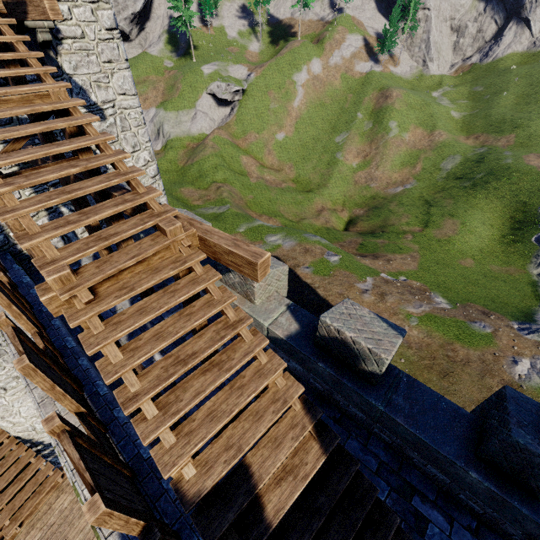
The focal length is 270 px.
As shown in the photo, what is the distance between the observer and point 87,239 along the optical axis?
3467 millimetres

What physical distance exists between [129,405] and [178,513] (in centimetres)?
209

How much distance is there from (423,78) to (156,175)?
70103 millimetres

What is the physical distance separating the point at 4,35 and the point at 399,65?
75.1 metres

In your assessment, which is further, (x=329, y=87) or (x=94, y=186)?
(x=329, y=87)

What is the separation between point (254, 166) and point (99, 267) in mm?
47257

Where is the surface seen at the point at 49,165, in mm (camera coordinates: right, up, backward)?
(-3700, 1747, -4527)

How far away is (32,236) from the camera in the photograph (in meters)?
3.18

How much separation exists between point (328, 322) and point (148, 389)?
3.10 m

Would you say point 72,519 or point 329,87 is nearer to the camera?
point 72,519

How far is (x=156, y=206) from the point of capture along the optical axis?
13.1 ft

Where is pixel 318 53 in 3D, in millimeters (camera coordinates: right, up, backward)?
(10062, 44888, -56000)

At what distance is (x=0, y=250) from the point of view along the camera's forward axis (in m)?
7.96

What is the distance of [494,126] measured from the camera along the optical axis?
4628cm

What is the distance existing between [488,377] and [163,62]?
7323cm

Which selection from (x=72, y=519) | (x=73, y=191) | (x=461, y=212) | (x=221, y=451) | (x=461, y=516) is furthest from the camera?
(x=461, y=212)

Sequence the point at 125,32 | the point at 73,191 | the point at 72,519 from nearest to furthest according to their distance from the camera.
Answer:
1. the point at 73,191
2. the point at 72,519
3. the point at 125,32

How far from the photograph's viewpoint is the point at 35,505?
30.2ft

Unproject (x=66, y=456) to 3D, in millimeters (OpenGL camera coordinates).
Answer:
(-3196, -2931, -4234)

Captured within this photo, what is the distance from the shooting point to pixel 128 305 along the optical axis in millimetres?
7848

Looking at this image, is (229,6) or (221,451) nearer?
(221,451)

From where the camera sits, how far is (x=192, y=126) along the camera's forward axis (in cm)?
5031

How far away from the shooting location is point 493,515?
418 cm
